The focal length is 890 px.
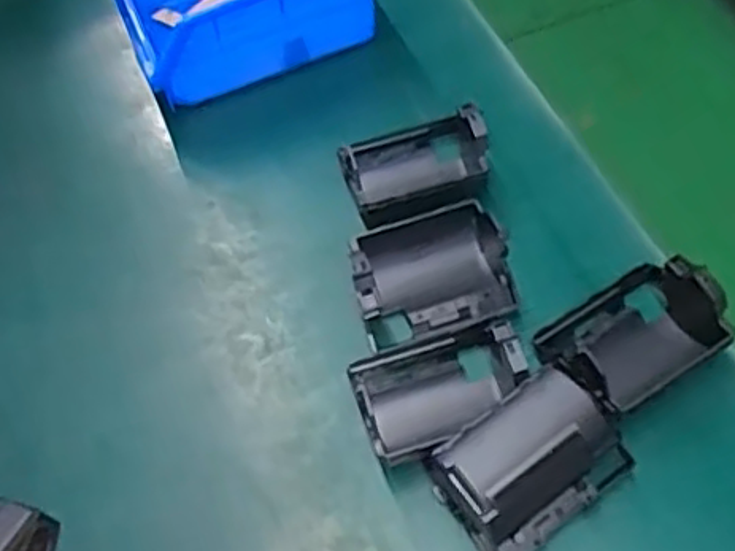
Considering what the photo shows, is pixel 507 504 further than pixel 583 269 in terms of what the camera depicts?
No

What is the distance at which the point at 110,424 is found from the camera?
0.406 metres

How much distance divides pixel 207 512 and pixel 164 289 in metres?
0.116

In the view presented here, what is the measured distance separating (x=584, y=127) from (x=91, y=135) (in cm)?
27.4

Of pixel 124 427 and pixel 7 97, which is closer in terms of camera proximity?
pixel 124 427

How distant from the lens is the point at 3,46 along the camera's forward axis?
1.820ft

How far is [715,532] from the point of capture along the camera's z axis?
0.361 m

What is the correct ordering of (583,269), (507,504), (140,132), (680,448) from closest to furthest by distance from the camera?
(507,504), (680,448), (583,269), (140,132)

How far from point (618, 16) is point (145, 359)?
1.087 ft

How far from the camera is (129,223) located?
0.463 metres

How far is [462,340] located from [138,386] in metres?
0.152

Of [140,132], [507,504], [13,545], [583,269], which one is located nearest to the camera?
[13,545]

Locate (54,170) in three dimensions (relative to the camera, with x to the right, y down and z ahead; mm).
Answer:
(-175, -58, 486)

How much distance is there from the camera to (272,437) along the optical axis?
1.301 ft

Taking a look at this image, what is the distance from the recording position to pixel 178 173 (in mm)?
475

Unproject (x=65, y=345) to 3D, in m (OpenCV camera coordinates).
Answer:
(-0.147, 0.034, 0.429)

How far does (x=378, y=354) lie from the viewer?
1.323 feet

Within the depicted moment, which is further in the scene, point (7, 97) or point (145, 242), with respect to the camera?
point (7, 97)

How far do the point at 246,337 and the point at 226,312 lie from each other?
0.018 m

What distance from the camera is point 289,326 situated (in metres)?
0.420

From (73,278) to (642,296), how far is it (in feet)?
0.907

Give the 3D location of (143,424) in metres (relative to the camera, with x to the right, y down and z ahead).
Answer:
(-0.102, 0.067, 0.403)

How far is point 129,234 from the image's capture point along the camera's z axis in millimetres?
459
